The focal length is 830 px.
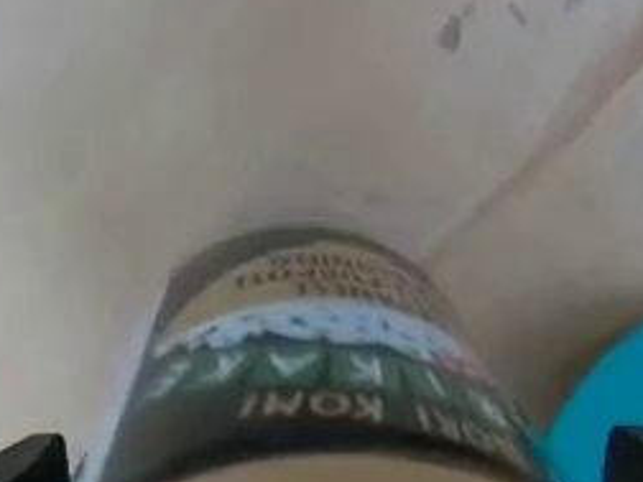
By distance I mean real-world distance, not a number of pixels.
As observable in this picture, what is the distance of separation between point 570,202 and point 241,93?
57mm

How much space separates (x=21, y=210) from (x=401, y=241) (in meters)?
0.063

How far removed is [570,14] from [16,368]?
0.356 feet

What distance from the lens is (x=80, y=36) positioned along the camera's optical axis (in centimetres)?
12.8

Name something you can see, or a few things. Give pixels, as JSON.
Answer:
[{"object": "seasoning jar", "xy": [310, 480]}]

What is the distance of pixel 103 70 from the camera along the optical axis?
0.424 feet

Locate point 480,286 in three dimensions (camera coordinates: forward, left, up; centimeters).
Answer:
(14.5, -2.7, -0.8)

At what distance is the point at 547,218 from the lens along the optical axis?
0.143 m

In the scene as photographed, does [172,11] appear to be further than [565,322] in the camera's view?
No

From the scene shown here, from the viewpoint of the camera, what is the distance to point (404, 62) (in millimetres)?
133

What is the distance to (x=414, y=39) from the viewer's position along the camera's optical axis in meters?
0.133

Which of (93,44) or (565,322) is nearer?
(93,44)

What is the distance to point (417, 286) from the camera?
126 millimetres

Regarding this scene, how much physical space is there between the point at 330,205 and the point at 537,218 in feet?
0.114

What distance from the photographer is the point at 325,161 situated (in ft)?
0.449

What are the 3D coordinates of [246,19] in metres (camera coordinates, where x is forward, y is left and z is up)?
(0.129, 0.012, 0.034)

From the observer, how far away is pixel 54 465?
0.314ft
